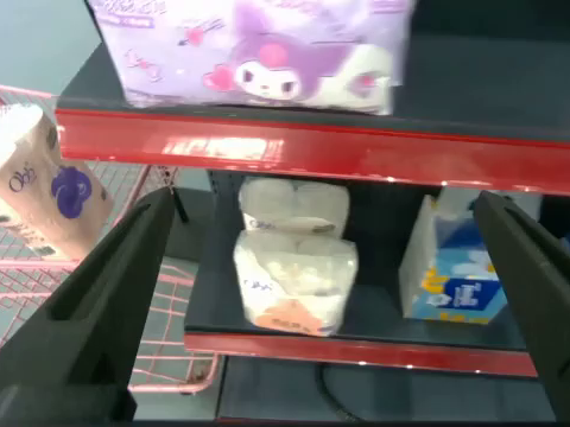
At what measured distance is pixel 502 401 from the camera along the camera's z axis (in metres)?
0.90

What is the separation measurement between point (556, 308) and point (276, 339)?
57.7cm

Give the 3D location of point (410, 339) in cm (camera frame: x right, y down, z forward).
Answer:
(19.8, 20.1, 61.0)

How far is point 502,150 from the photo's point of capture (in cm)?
27.9

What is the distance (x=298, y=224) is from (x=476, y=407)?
69.7 centimetres

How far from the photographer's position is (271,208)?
580 mm

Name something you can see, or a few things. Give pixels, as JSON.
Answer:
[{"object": "shelf", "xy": [310, 145]}]

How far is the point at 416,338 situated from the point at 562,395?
0.57 m

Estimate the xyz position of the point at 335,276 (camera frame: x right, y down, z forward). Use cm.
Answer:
(6.6, 8.4, 51.2)

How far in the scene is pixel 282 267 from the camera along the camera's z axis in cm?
51.7

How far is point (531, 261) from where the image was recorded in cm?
9.3

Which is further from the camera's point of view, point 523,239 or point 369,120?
point 369,120

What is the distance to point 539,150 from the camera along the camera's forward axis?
0.910ft

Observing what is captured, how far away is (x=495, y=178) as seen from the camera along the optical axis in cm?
28.5

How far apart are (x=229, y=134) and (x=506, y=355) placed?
56.3cm

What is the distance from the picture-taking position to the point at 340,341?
0.62m

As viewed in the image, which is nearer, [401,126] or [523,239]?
[523,239]
